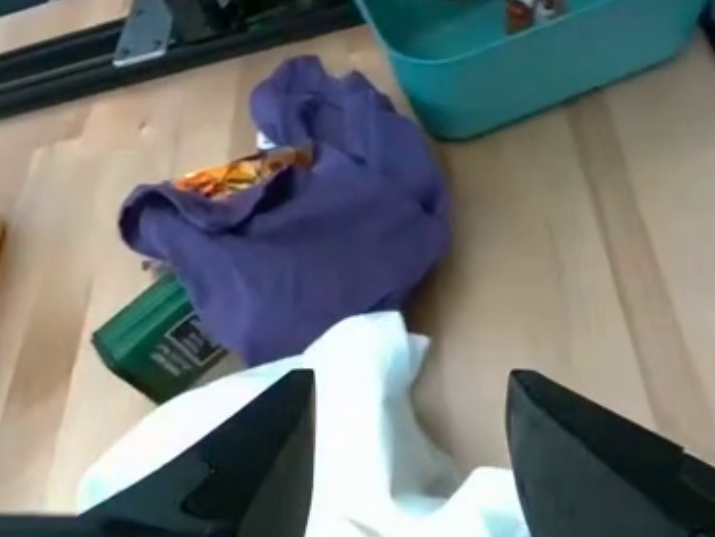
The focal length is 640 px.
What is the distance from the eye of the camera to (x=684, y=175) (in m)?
0.368

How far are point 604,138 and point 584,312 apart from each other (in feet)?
0.404

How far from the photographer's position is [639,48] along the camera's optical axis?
0.392 metres

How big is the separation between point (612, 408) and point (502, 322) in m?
0.070

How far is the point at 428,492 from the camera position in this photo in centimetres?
26.1

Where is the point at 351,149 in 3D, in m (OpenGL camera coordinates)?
(-0.004, 0.071, -0.386)

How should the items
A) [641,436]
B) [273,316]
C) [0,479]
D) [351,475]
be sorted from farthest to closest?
[0,479] → [273,316] → [351,475] → [641,436]

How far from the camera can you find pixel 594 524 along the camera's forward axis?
73 millimetres

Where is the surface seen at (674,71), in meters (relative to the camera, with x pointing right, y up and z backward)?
(0.201, 0.125, -0.412)

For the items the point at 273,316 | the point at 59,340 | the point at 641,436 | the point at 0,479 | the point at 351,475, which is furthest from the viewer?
the point at 59,340

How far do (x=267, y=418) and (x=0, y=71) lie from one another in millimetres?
661

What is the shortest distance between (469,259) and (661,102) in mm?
159

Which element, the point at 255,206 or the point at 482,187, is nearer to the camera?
the point at 255,206

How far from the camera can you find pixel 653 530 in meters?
0.062

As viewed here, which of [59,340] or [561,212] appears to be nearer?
[561,212]

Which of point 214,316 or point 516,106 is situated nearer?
point 214,316

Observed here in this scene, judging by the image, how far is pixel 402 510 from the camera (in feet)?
0.764

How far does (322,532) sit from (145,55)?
0.442 metres

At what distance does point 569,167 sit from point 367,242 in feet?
0.475

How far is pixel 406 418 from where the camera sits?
243 millimetres

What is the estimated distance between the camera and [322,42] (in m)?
0.517

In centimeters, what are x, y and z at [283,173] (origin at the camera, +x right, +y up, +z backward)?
(-4.3, 5.5, -36.8)

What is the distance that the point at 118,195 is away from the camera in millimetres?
482
